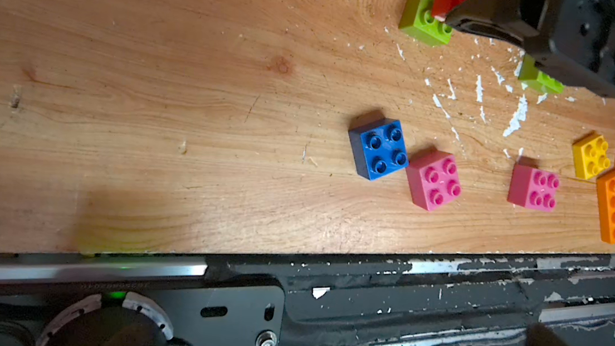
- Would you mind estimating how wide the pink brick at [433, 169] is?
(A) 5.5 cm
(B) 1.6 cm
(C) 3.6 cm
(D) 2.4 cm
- (C)
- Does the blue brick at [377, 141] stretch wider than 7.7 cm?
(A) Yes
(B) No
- (B)
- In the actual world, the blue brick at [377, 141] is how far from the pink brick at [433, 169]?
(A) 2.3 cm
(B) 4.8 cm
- (B)
